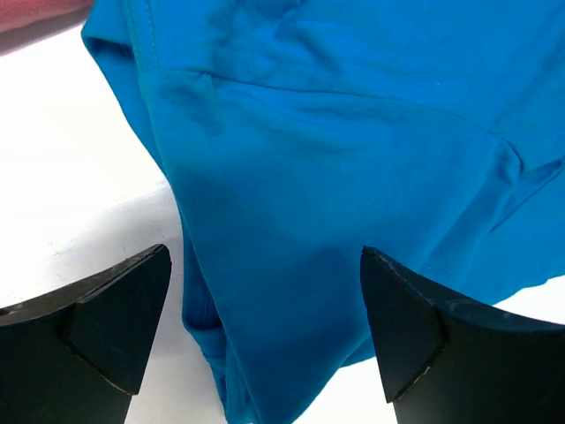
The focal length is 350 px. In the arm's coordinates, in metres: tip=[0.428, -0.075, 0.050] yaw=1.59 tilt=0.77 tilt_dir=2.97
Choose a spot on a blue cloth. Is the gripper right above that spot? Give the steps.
Blue cloth: pixel (314, 130)
Where the gripper would land: (258, 245)
Error right in the image ≈ 0.027 m
Error up in the image ≈ 0.054 m
Image right, in the arm's axes = (cos(yaw), sin(yaw)) = (cos(1.59), sin(1.59)) = (-0.019, 1.000)
Image up, in the arm's axes = (-sin(yaw), cos(yaw)) = (-1.000, -0.019)
Move = error right × image right + error up × image up = 0.027 × (-0.019, 1.000) + 0.054 × (-1.000, -0.019) = (-0.055, 0.026) m
New position = tip + move = (0.428, -0.075) + (-0.055, 0.026) = (0.373, -0.049) m
Distance to move = √((-0.055)² + 0.026²) = 0.061 m
Lined up (within 0.02 m)? 0.061 ≥ 0.02, so no
